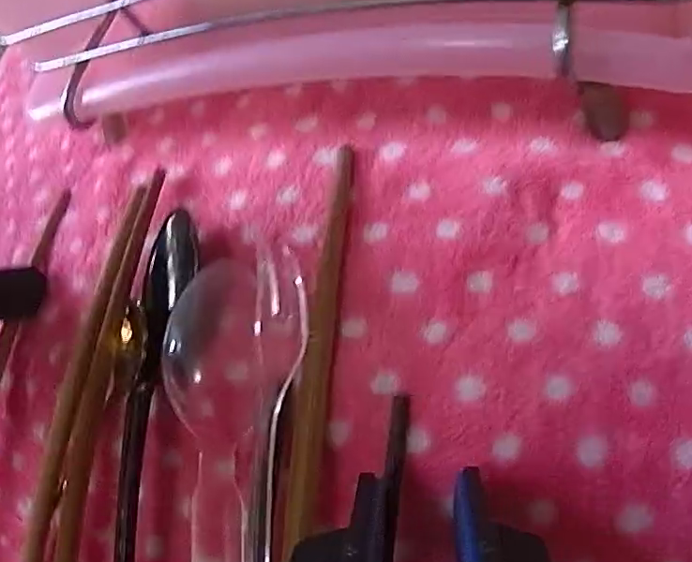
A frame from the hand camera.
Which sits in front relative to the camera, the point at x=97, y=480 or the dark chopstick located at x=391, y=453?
The dark chopstick located at x=391, y=453 sits closer.

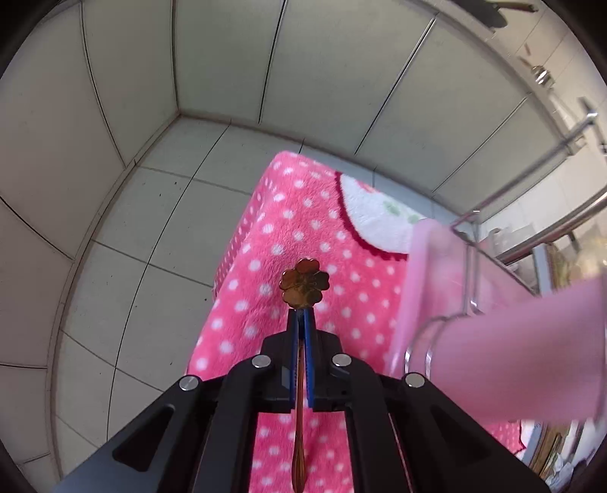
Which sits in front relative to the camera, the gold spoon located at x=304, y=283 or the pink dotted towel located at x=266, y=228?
The gold spoon sits closer.

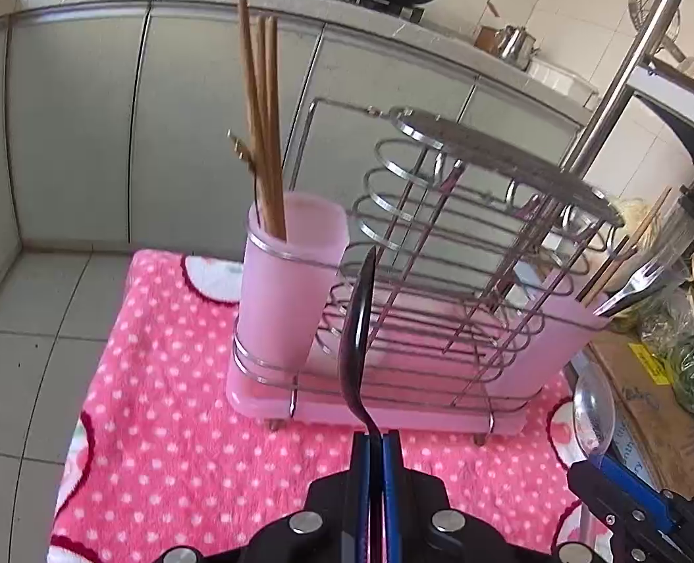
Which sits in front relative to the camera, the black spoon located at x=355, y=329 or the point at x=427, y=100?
The black spoon located at x=355, y=329 sits closer.

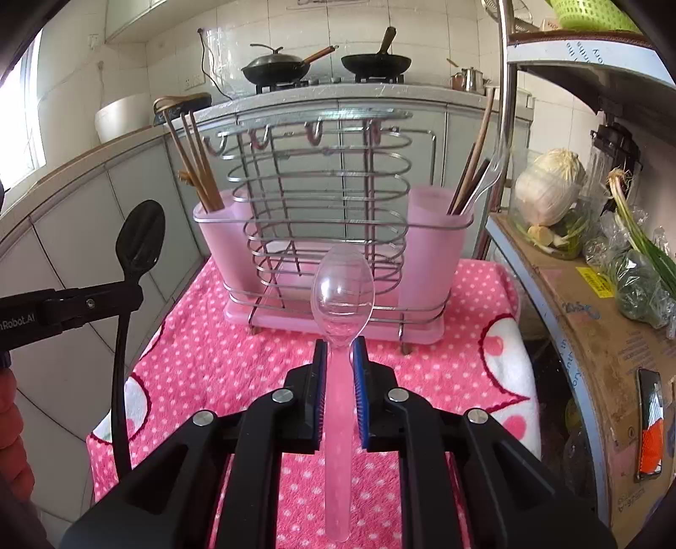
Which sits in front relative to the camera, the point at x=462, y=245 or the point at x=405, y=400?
The point at x=405, y=400 sits closer.

